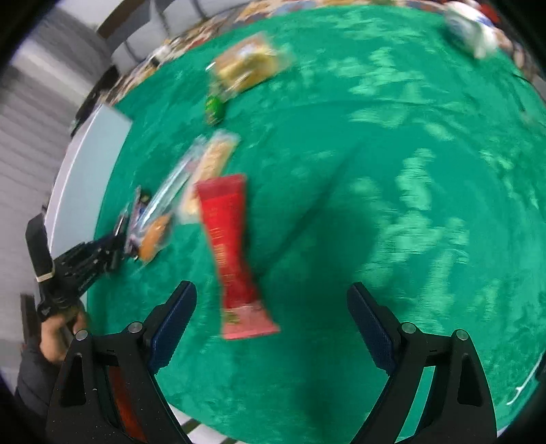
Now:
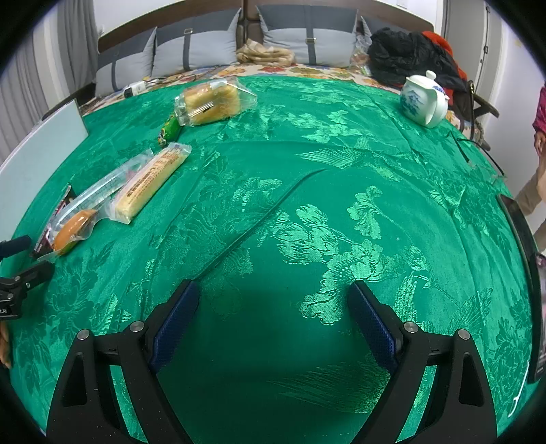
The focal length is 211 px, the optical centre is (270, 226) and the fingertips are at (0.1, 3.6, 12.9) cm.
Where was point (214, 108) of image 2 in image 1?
[251, 75]
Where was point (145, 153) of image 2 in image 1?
[197, 143]
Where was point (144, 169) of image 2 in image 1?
[201, 164]
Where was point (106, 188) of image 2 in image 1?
[173, 188]
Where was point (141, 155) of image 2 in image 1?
[193, 146]
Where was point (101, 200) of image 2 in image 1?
[171, 199]
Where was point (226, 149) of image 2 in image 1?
[275, 118]
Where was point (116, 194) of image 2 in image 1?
[183, 192]
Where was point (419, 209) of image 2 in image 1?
[468, 173]
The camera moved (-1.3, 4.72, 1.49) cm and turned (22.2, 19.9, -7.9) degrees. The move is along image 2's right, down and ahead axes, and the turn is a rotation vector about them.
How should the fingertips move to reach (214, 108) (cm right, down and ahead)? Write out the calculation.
Same point in image 1: (251, 75)
Lens distortion: too large to triangulate
Depth by eye ~ 22.8 cm
Right of the camera ~ -7.1 cm
Down from the camera ~ -14.8 cm
Offset = (right, down, depth) - fingertips = (-7.1, -14.8, 22.8) - (0.1, 3.6, 12.9) = (-7.2, -18.4, 9.9) cm
Between the fingers? no
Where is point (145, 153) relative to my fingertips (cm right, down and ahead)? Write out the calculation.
Same point in image 1: (197, 143)
Lens distortion: significant, but it mostly cancels in the depth
Without the rotation = (197, 143) rotated by (-22.2, -19.9, 7.9) degrees = (120, 207)
Parallax in y = 207 - 153 = 54 px
Pixels from centre = 207 - 226 = -19 px
Depth = (focal length * move down - pixels from centre * move ahead) / parallax = (211 * 4.72 - (-19) * 1.49) / 54 = (995.92 - (-28.31)) / 54 = 1024.23 / 54 = 19.0 cm
Right of the camera ~ -13.6 cm
Down from the camera ~ -7.9 cm
Offset = (right, down, depth) - fingertips = (-13.6, -7.9, 19.0) - (0.1, 3.6, 12.9) = (-13.7, -11.5, 6.1) cm
Between the fingers? no
